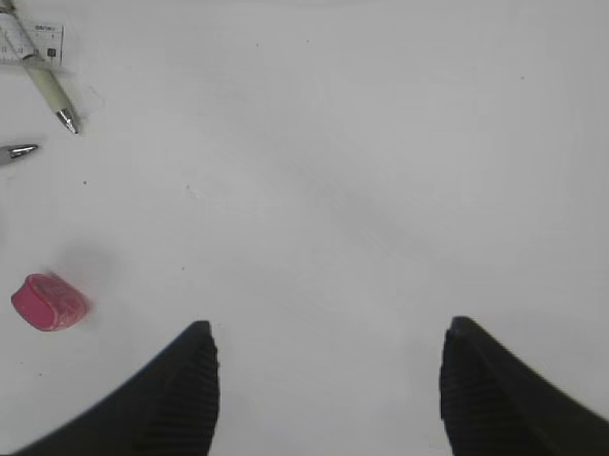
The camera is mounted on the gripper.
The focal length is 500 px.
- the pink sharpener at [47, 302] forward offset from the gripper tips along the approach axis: 0.168 meters
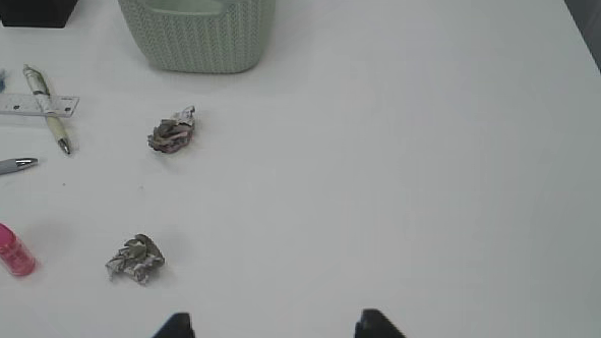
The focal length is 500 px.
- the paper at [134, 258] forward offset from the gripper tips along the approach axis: 0.224 meters
